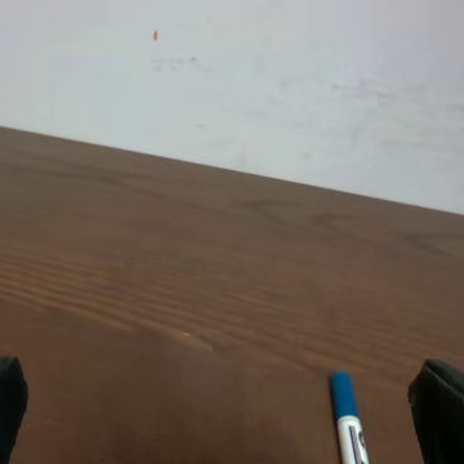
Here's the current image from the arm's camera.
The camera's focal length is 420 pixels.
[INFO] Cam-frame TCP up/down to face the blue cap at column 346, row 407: down
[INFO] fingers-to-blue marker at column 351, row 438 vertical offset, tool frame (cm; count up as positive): -15.5
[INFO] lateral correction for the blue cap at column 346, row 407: right
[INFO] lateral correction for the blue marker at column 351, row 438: right
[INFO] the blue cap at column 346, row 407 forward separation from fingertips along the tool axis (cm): 12.7
